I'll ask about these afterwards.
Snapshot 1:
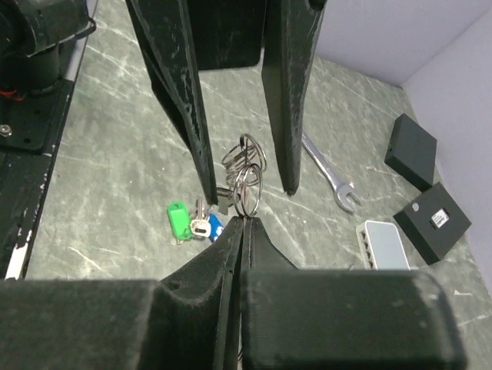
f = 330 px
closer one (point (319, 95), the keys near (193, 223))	keys near (193, 223)
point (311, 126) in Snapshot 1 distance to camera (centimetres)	59
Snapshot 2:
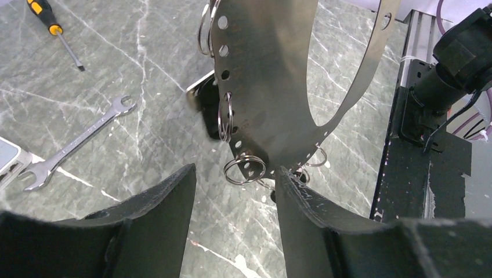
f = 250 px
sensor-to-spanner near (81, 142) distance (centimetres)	33
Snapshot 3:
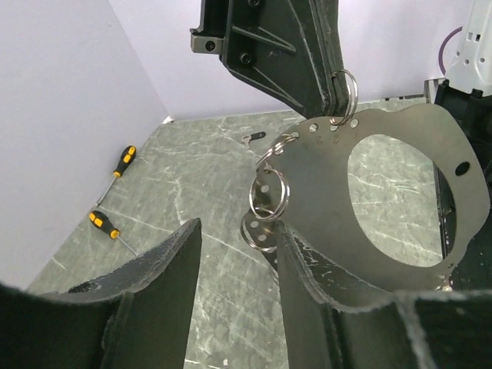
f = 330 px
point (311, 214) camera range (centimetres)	15
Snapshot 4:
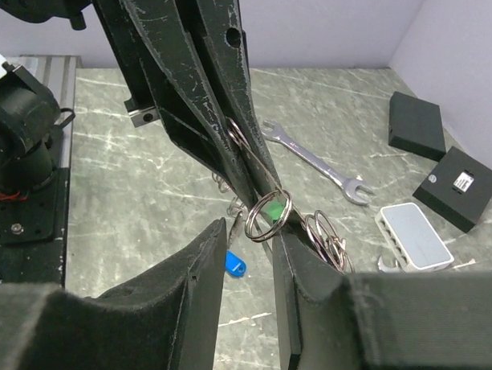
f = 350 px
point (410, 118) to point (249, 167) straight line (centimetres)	60
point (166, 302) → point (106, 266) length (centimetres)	38
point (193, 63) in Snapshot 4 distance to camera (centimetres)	16
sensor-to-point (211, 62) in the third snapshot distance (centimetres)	86
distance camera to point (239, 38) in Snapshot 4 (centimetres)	17
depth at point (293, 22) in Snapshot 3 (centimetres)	15
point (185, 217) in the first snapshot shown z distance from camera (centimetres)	40
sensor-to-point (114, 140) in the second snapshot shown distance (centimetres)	34
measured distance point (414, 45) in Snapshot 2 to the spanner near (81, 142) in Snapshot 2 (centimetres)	63
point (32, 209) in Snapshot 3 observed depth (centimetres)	66
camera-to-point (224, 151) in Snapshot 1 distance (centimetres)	48
